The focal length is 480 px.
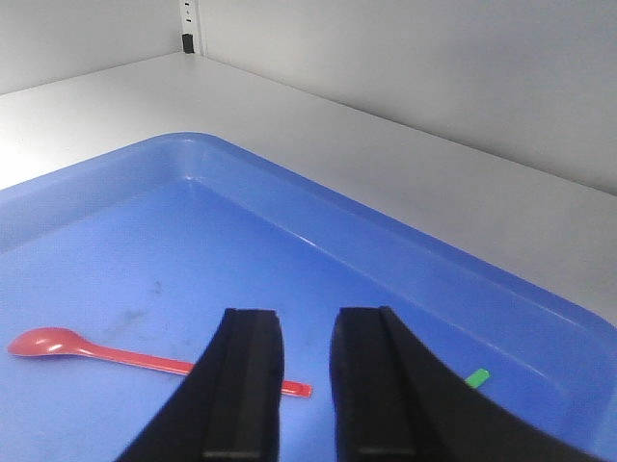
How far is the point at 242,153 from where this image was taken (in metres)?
0.338

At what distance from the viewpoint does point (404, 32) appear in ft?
1.405

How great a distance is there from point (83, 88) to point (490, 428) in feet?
1.808

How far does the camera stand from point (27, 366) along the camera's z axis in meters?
0.217

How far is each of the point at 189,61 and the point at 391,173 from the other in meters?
0.351

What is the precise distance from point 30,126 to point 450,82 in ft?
1.242

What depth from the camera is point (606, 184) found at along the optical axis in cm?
36.7

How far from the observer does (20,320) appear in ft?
0.788

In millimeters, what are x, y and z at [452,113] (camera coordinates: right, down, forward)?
(129, -90, 428)

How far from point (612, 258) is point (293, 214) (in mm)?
200

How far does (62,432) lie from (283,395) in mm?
90

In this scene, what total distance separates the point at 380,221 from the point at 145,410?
0.500 ft

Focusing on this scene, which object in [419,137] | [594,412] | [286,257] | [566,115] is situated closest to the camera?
[594,412]

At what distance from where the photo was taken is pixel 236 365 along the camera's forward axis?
98 millimetres

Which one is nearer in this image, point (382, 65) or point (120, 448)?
point (120, 448)

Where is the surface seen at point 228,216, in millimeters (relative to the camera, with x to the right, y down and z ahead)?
(-53, 2, 319)

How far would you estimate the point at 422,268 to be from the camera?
254mm

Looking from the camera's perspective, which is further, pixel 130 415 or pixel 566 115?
pixel 566 115

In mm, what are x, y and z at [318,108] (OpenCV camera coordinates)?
(11, -108, 488)

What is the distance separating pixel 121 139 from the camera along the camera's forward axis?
422 mm

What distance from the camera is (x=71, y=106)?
0.480 meters

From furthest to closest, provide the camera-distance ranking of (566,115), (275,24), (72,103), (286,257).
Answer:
(275,24) > (72,103) > (566,115) > (286,257)

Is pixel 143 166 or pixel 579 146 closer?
pixel 143 166
